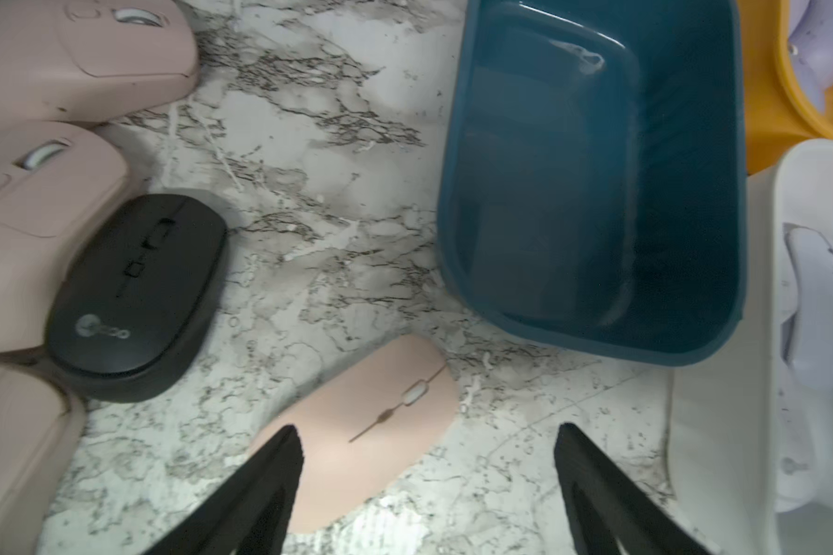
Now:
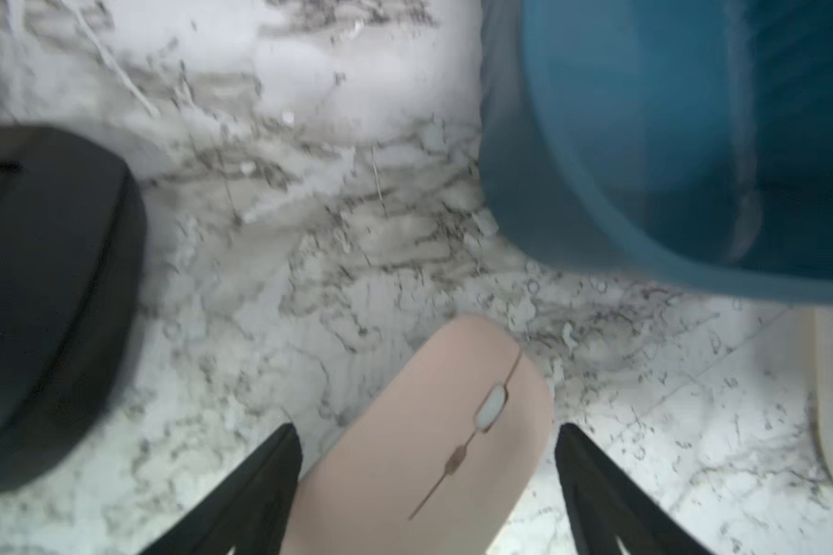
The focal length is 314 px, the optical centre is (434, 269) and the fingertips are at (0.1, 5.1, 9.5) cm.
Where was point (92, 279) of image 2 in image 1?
[201, 290]
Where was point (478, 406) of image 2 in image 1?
[405, 390]
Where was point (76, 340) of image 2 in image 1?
[189, 323]
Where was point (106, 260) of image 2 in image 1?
[209, 280]
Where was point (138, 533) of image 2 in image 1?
[197, 443]
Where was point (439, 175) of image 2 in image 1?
[412, 243]
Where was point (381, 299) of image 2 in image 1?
[363, 319]
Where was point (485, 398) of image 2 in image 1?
[411, 386]
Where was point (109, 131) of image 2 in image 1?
[214, 198]
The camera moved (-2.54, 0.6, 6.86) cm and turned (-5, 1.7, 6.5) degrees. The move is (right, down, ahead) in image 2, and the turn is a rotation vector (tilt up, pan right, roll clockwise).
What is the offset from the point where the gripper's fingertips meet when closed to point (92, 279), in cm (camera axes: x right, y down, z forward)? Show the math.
Match in image 1: (201, 290)
Lens distortion: small
With the camera's turn undone = (201, 290) rotated by (5, -1.7, -6.5) degrees = (190, 290)
Parallax in x = 190 - 92 = 98 px
Pixels from centre = 190 - 434 = -244 px
Depth = (focal length · move right - pixels from centre · move ahead) / parallax = (314 · (-2.54) - (-244) · 6.86) / 98 = (-797.56 - (-1673.84)) / 98 = 876.28 / 98 = 8.9 cm
Right of the camera = (x - centre x) · depth / focal length = (92 - 434) · 8.9 / 314 = -9.7 cm
Down from the camera = (y - centre y) · depth / focal length = (279 - 269) · 8.9 / 314 = 0.3 cm
Offset = (right, down, depth) - fingertips = (-9.7, 0.3, 8.9) - (0.1, 5.1, 9.5) = (-9.8, -4.8, -0.6) cm
Between the fingers? no
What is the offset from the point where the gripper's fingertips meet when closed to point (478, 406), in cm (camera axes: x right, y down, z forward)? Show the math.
Match in image 1: (405, 390)
Lens distortion: small
With the camera's turn undone = (405, 390) rotated by (5, -1.7, -6.5) degrees = (409, 363)
Parallax in x = 409 - 478 = -69 px
Pixels from centre = 409 - 434 = -25 px
Depth = (focal length · move right - pixels from centre · move ahead) / parallax = (314 · (-2.54) - (-25) · 6.86) / (-69) = (-797.56 - (-171.5)) / (-69) = -626.06 / (-69) = 9.1 cm
Right of the camera ≈ 1.3 cm
Down from the camera ≈ 3.7 cm
Offset = (right, down, depth) - fingertips = (1.3, 3.7, 9.1) - (0.1, 5.1, 9.5) = (1.2, -1.4, -0.4) cm
Between the fingers? maybe
